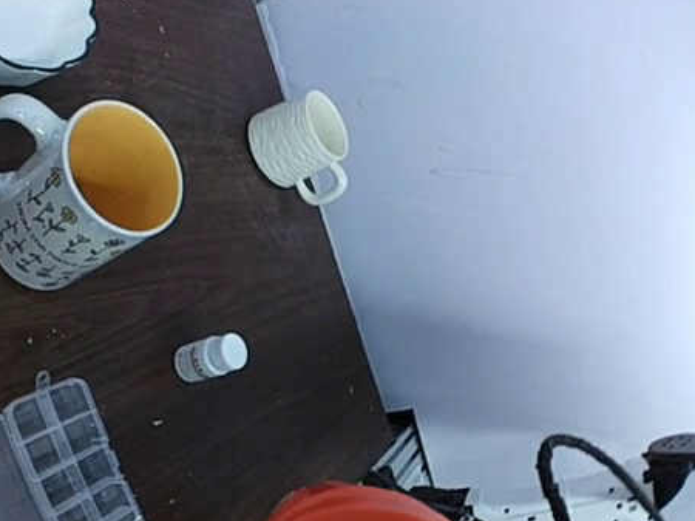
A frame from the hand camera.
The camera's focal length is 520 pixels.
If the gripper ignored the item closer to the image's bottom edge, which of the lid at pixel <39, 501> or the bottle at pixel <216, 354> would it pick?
the bottle

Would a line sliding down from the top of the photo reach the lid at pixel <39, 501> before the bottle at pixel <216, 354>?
no

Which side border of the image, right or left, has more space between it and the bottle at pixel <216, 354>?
right

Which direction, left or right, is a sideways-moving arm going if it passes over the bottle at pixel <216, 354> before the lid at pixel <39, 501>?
left

